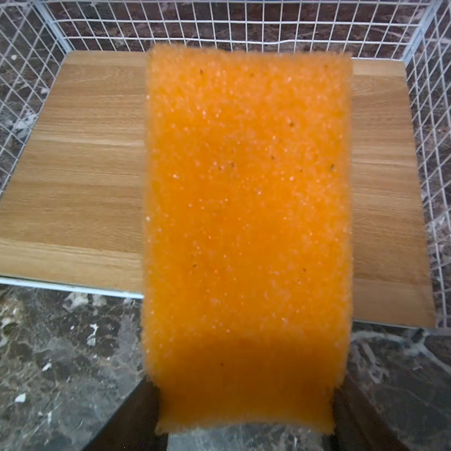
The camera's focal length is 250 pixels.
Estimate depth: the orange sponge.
7.8 cm
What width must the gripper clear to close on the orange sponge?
6.6 cm
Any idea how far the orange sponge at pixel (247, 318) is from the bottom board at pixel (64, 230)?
15.7 cm
